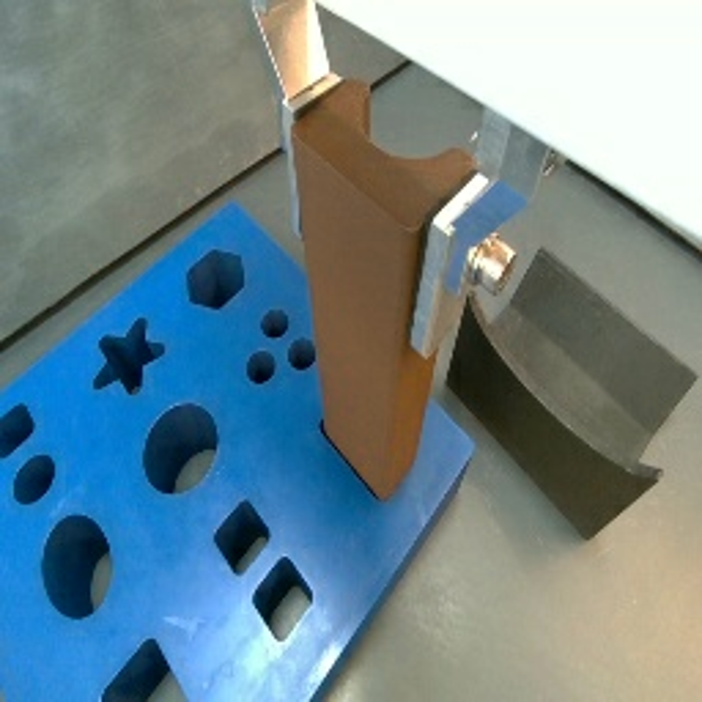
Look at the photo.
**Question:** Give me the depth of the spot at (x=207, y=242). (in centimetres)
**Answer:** 31.7 centimetres

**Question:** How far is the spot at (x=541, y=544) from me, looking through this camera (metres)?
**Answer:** 0.268 metres

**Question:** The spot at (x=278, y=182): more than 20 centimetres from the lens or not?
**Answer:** yes

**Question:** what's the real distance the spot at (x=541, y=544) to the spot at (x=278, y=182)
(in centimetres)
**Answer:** 32.4 centimetres

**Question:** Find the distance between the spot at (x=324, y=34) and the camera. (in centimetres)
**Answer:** 42.3 centimetres

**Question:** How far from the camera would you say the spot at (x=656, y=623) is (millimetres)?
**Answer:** 247 millimetres

